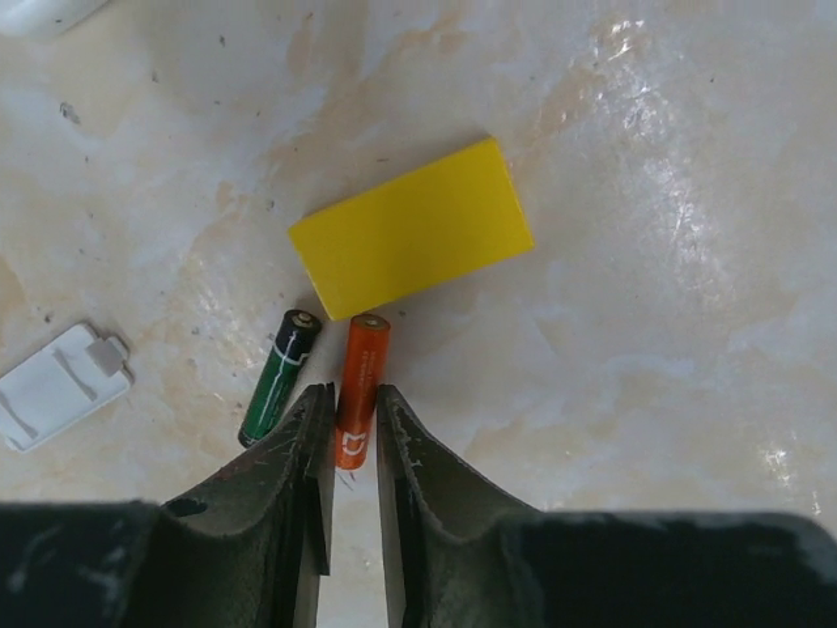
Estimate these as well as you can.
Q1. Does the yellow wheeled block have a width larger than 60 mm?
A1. No

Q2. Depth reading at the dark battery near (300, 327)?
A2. 144 mm

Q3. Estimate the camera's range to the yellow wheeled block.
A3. 124 mm

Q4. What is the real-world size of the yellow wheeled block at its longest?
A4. 49 mm

